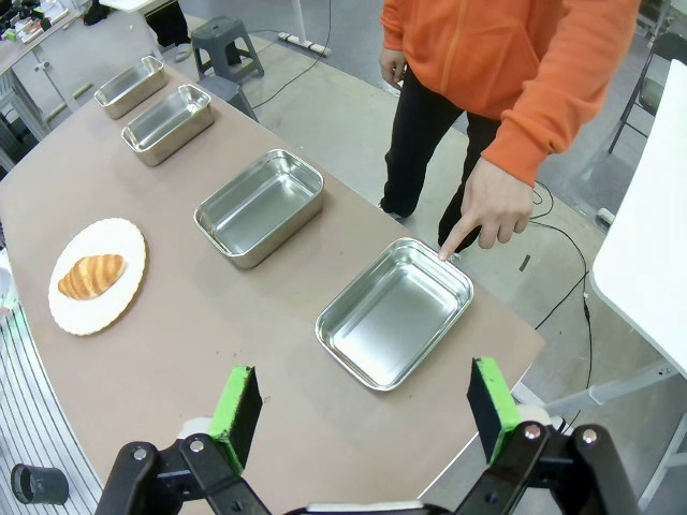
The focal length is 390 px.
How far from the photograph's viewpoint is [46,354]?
0.518 meters

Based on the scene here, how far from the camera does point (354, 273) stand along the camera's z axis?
549 mm

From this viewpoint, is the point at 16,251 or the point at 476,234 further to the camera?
the point at 476,234

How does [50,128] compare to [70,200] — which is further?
[50,128]

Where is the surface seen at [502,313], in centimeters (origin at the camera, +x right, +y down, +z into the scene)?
(21.9, 6.7, 50.2)

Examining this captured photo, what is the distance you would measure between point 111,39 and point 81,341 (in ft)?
12.494

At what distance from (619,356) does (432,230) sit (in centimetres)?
99.6

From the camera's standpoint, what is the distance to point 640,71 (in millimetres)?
2249

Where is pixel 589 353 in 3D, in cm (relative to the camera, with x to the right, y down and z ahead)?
(98.9, 35.6, 131.6)

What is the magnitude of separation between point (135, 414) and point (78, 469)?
30.3cm

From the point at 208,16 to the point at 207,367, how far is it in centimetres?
362.5

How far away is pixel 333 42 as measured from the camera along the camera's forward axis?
95.97 inches

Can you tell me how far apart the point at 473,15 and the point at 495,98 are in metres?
0.208

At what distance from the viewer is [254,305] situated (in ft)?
1.764

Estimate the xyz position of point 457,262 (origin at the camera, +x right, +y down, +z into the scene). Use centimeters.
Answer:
(47.0, -1.2, 155.9)

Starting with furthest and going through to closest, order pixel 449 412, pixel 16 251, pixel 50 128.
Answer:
1. pixel 50 128
2. pixel 16 251
3. pixel 449 412

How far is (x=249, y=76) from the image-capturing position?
233.0 cm

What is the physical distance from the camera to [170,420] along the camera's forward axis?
46.4 centimetres

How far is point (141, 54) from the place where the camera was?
2.567 m

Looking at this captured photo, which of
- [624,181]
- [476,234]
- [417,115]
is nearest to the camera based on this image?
[417,115]

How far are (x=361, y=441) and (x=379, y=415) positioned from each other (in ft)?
0.129

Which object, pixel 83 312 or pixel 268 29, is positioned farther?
pixel 268 29

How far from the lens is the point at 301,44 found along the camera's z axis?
2.434 m
